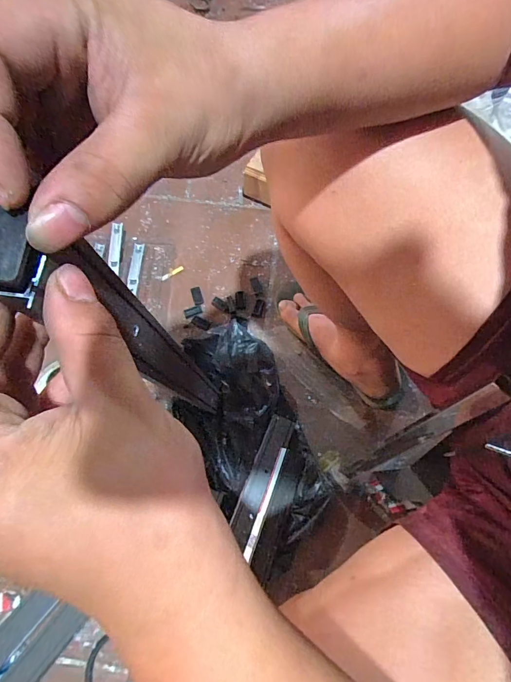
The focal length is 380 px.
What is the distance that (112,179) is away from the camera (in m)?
0.13

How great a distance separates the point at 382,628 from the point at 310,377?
450mm

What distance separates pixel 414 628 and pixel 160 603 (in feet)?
0.64

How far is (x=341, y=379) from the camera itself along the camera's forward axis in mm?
661

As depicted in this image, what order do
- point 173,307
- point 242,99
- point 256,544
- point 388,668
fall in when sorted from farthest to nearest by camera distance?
point 173,307 → point 256,544 → point 388,668 → point 242,99

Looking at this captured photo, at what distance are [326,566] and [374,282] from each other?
45.1 centimetres

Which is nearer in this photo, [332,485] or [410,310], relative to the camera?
[410,310]

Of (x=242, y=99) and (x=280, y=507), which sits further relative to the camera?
(x=280, y=507)

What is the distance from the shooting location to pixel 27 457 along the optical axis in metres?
0.10

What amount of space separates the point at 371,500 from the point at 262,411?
0.719ft

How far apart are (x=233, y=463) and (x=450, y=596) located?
386 mm

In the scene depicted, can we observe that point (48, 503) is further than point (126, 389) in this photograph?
No

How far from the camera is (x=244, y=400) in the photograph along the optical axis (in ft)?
2.04

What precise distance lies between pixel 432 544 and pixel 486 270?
215 mm

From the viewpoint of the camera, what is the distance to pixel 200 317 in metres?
0.70

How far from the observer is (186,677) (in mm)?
115

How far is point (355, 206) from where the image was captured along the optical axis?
292 millimetres

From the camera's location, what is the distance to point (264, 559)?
1.762 ft

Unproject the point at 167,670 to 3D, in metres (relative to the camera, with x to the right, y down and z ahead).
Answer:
(-0.027, 0.100, 0.115)

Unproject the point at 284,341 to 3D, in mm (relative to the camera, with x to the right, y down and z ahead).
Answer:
(52, 0, 683)

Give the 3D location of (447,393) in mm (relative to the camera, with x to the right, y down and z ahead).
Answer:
(195, 53, 383)

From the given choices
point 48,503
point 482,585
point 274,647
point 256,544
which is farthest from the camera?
point 256,544

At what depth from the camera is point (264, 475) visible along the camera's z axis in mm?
589
